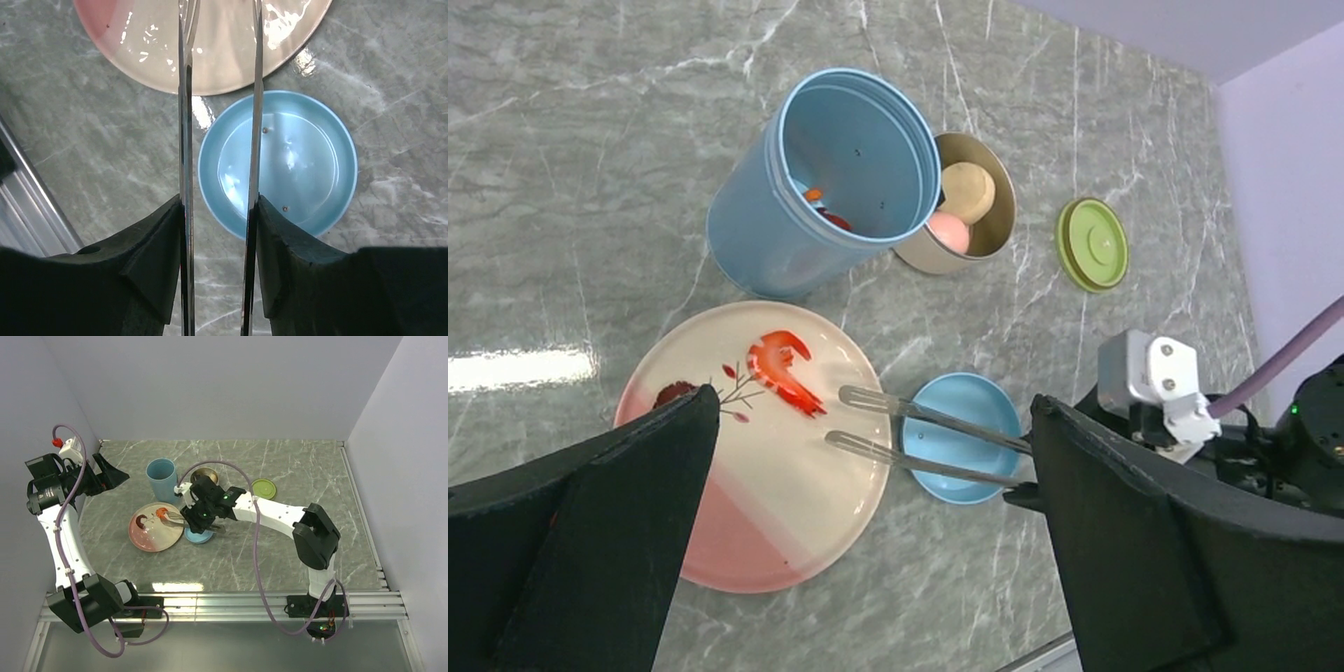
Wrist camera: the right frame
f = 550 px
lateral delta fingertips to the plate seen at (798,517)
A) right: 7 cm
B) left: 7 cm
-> B
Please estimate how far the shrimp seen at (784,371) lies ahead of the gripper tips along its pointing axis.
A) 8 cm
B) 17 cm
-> B
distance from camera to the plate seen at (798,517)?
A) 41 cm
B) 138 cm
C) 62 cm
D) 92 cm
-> A
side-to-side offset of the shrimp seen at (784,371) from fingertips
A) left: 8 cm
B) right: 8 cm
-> A
